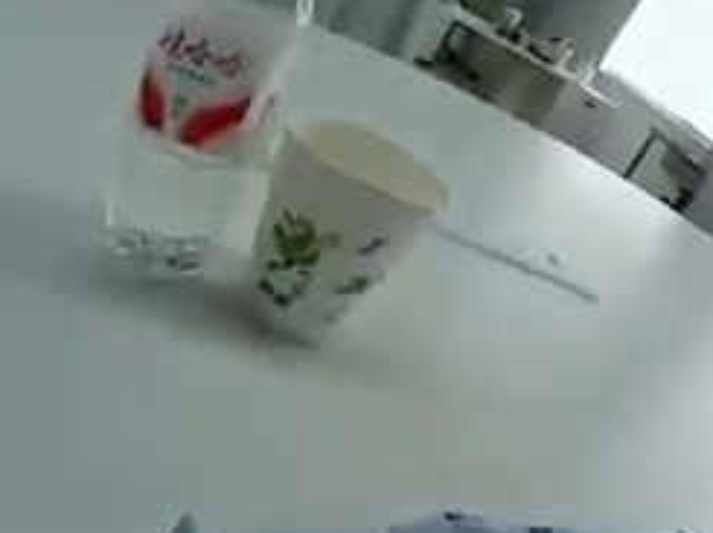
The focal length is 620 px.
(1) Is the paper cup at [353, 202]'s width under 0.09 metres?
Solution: Yes
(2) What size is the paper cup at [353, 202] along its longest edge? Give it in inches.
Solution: 3.6 inches
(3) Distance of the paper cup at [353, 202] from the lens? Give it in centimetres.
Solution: 21.8 centimetres
